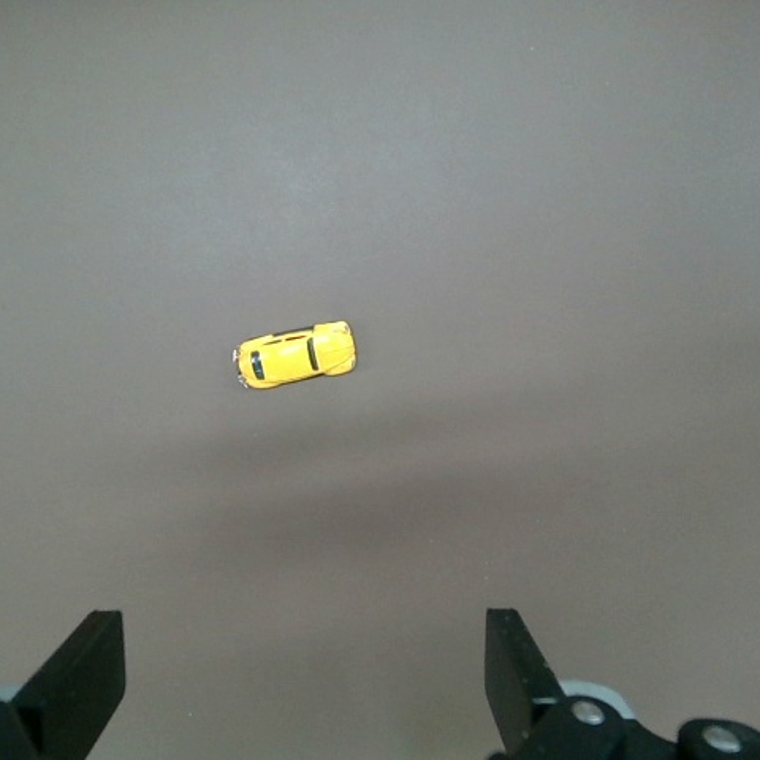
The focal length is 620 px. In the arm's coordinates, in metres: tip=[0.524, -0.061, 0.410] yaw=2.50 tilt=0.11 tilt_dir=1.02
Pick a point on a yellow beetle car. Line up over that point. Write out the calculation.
Yellow beetle car: at (293, 353)
Going straight down, the gripper lands at: (329, 369)
Offset right in the image ≈ -0.031 m
Offset up in the image ≈ 0.016 m
Image right, in the arm's axes = (cos(yaw), sin(yaw)) = (cos(2.50), sin(2.50)) = (-0.801, 0.598)
Image up, in the arm's axes = (-sin(yaw), cos(yaw)) = (-0.598, -0.801)
Move = offset right × image right + offset up × image up = -0.031 × (-0.801, 0.598) + 0.016 × (-0.598, -0.801) = (0.015, -0.031) m
New position = tip + move = (0.524, -0.061) + (0.015, -0.031) = (0.539, -0.092) m
Distance to move = √(0.015² + (-0.031)²) = 0.034 m
Lined up already (within 0.02 m)? 0.034 ≥ 0.02, so no
